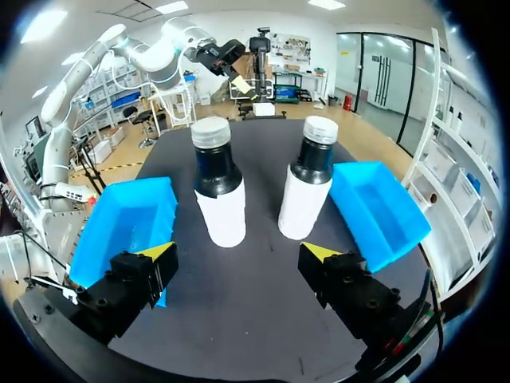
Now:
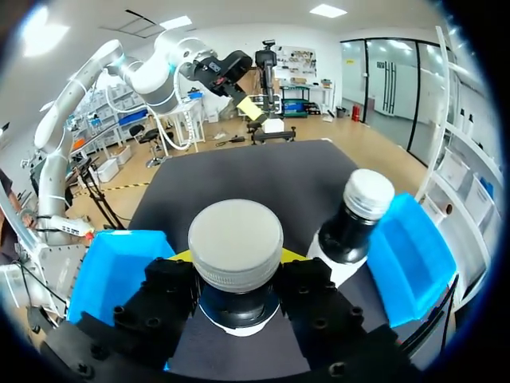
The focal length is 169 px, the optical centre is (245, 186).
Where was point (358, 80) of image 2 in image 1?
[352, 72]
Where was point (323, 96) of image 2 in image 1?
[315, 84]
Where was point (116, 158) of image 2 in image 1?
[109, 139]
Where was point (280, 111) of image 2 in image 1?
[271, 96]
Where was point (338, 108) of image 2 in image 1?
[330, 97]
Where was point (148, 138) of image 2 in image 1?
[141, 119]
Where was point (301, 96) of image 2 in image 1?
[293, 83]
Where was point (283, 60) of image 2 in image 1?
[277, 47]
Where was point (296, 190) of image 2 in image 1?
[279, 156]
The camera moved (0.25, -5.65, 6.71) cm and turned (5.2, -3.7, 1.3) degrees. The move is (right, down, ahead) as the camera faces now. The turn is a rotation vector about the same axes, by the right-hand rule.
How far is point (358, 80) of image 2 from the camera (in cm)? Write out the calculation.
In image 1: (352, 72)
Lens distortion: too large to triangulate
Depth by eye ≈ 297.0 cm
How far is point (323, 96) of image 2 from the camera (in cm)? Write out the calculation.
In image 1: (315, 84)
Lens distortion: too large to triangulate
Depth by eye ≈ 371.2 cm
